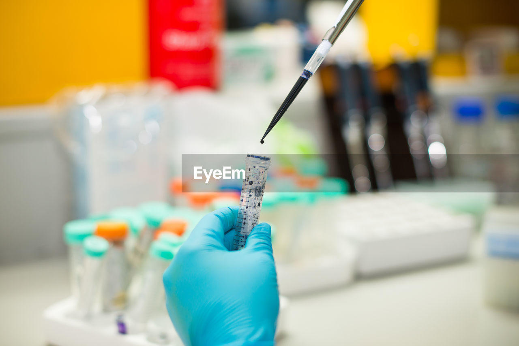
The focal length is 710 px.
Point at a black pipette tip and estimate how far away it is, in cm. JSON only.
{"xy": [286, 104], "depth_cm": 51.6}
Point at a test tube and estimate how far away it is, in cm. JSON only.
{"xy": [250, 197], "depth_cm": 55.0}
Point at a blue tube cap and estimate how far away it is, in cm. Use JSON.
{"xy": [78, 231], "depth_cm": 65.8}
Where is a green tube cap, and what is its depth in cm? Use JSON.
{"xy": [130, 218], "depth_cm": 69.0}
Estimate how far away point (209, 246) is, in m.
0.541
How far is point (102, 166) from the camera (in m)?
0.823
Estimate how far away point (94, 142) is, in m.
0.818
